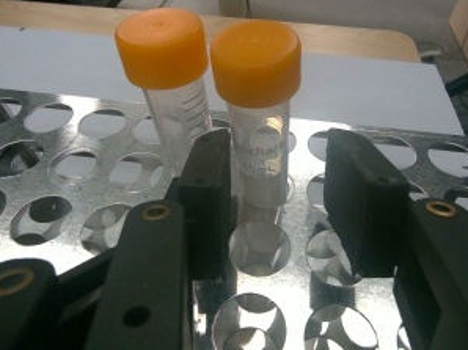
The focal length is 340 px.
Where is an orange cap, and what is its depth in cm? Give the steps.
Location: (160, 38)
Endpoints: (122, 58), (204, 38)
Size in pixels = sqrt((204 - 122)**2 + (58 - 38)**2) = 84 px
Real size ~ 2.0 cm
Depth = focal length * real size / size in pixels = 340 * 2.0 / 84 = 8.1 cm
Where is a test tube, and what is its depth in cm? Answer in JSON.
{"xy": [255, 47], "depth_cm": 7.5}
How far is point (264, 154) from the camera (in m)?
0.09
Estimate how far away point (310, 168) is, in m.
0.13
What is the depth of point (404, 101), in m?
0.27
